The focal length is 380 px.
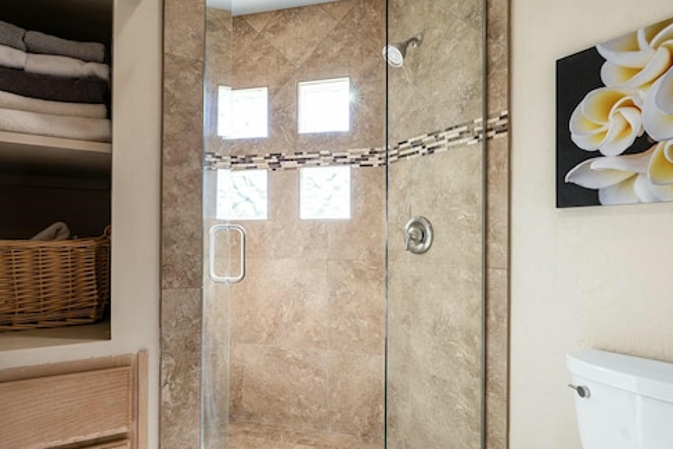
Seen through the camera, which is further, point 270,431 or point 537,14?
point 270,431

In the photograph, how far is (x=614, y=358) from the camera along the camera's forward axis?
1.26m

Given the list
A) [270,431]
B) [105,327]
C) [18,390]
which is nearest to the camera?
[18,390]

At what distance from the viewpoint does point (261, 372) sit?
248 cm

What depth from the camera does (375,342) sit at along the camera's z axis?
2.38 metres

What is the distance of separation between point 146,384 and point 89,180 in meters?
0.76

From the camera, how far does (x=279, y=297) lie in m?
2.48

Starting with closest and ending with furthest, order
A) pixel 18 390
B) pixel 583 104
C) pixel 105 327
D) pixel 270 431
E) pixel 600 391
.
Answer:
pixel 18 390 < pixel 105 327 < pixel 600 391 < pixel 583 104 < pixel 270 431

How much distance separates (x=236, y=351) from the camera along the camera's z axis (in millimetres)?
2500

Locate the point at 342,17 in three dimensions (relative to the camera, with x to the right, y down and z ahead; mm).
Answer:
(26, -1309, 2464)

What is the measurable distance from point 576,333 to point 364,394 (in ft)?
4.40

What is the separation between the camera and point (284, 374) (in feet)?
8.08

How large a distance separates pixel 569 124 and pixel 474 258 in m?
0.60

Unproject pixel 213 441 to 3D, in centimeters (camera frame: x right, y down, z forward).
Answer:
(-38, 67, 112)

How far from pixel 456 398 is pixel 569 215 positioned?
0.85 metres

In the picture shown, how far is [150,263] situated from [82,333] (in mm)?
225

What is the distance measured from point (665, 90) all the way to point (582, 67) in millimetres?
278

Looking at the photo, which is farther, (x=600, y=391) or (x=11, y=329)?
(x=600, y=391)

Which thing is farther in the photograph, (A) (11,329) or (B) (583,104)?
(B) (583,104)

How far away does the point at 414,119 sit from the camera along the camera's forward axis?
1617 mm

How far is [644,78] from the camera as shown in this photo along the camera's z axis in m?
1.26

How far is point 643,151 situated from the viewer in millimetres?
1260

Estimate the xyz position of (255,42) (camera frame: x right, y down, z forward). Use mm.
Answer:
(-552, -1214, 2536)
